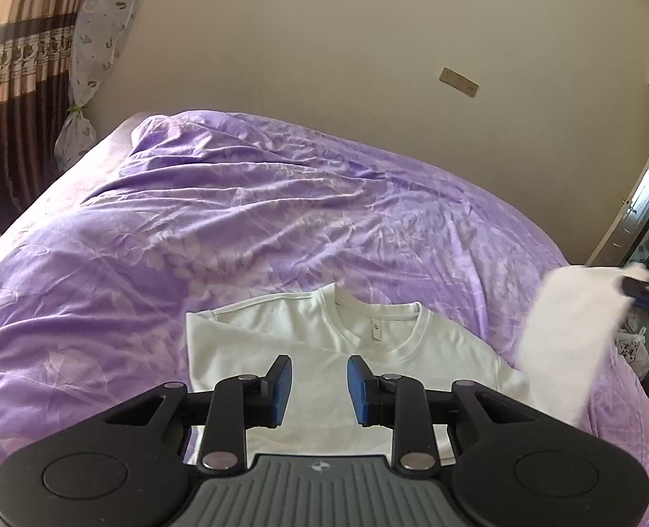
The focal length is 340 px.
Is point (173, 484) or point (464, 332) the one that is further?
point (464, 332)

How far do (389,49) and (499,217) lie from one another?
3.738ft

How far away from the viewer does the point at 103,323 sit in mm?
322

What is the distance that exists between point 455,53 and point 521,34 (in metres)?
0.500

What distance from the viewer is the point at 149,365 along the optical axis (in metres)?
0.331

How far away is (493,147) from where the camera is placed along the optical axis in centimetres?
186.0

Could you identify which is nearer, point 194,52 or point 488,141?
point 194,52

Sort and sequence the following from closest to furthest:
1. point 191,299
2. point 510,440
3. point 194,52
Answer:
point 510,440 < point 191,299 < point 194,52

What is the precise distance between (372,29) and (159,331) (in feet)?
5.826

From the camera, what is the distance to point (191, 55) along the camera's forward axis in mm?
1423

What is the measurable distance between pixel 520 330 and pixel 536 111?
1837 millimetres

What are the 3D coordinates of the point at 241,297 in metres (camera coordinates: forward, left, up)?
(0.455, 0.116, -0.046)

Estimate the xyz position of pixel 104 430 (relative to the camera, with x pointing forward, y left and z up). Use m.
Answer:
(0.058, 0.051, -0.038)

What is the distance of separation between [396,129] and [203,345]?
1.762m

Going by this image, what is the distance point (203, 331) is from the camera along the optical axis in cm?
38.9

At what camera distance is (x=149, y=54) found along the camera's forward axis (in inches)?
53.53

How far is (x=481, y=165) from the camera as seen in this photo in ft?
6.332

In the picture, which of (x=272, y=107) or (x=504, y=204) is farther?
(x=272, y=107)

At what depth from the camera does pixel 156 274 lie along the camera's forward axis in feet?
1.337

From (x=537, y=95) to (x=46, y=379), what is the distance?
97.07 inches

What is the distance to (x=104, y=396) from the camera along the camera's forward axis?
270 mm

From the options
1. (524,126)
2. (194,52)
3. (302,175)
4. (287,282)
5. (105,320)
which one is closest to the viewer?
(105,320)

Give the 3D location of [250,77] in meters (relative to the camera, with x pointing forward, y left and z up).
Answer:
(1.559, 0.385, 0.990)
